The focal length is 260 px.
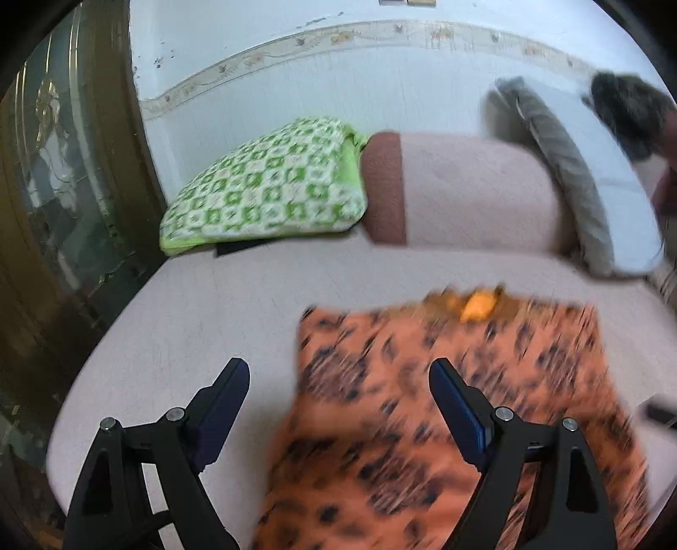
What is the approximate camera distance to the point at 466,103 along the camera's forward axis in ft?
1.907

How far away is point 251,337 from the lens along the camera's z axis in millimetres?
371

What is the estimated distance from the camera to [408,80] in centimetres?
58.1

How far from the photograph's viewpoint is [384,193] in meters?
0.525

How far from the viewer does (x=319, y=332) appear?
1.136 ft

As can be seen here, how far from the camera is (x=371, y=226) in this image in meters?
0.561

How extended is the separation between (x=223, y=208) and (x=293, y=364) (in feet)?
1.249

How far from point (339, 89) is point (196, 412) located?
34.45 inches

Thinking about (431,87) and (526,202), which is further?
(431,87)

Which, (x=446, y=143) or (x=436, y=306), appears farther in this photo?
(x=446, y=143)

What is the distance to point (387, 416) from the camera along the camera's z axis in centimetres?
24.8

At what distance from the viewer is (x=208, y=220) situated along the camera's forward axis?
51.4cm

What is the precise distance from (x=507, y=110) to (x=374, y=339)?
0.831 m

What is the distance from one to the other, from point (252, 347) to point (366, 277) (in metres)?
0.233

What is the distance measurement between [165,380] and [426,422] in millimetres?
362

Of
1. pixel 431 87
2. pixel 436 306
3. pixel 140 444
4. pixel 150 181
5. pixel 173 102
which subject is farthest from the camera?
pixel 150 181

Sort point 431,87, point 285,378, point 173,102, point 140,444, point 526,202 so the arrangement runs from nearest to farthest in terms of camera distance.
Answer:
point 140,444 → point 285,378 → point 526,202 → point 431,87 → point 173,102

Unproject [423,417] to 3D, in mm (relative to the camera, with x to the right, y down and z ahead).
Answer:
(91, 136, 243)

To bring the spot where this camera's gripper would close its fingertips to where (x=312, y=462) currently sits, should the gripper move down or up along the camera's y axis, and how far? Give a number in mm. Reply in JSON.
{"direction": "down", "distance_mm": 131}

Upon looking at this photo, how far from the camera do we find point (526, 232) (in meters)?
0.463

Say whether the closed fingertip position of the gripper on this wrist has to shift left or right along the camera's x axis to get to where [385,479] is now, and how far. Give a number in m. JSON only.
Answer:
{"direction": "right", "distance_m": 0.045}

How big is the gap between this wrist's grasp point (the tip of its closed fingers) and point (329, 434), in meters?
0.152

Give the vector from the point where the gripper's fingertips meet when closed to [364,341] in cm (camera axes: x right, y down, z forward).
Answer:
(3.5, 3.3, 20.0)

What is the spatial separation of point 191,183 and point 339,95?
1.691 feet

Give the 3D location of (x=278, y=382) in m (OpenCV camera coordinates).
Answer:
(-0.073, 0.116, 0.306)

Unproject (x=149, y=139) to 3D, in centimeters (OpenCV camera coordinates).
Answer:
(-82.4, -65.6, 78.2)

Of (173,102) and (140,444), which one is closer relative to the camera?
(140,444)
